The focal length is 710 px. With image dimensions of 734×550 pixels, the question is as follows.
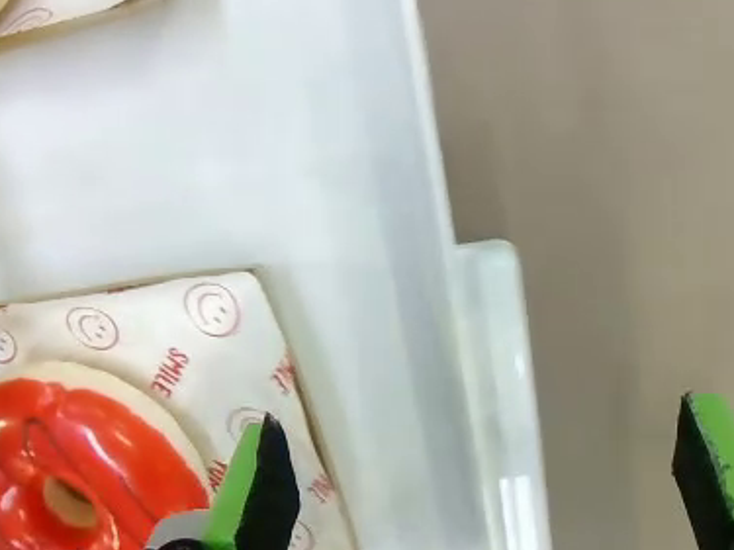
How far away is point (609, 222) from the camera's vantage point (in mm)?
197

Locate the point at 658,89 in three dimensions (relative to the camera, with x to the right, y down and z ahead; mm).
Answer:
(82, -52, 184)

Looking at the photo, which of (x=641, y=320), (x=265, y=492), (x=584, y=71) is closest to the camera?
(x=265, y=492)

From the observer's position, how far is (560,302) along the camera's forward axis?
0.677 feet

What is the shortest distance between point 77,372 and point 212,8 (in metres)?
0.11

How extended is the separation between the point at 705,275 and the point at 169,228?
162 millimetres

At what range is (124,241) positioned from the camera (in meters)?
0.21

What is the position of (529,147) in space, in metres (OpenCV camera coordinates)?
(0.045, -0.035, 0.193)

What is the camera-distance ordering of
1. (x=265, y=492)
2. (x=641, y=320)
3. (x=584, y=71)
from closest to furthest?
(x=265, y=492) → (x=584, y=71) → (x=641, y=320)

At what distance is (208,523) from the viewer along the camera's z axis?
0.395 feet

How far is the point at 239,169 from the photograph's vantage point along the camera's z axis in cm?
19.4

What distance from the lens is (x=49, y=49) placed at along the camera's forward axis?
7.42 inches

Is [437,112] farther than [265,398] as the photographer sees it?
No

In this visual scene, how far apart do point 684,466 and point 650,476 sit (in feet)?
0.32

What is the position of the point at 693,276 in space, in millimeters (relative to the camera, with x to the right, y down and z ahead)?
(99, 2, 200)

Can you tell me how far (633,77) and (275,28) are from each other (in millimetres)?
100

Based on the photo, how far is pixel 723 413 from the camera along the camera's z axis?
0.13 meters

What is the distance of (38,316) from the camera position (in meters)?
0.21

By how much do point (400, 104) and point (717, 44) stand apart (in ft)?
0.31

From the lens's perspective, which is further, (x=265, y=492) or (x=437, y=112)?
(x=437, y=112)

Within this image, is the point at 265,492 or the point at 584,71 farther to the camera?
the point at 584,71

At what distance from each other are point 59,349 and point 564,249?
158 mm

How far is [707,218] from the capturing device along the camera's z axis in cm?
19.4
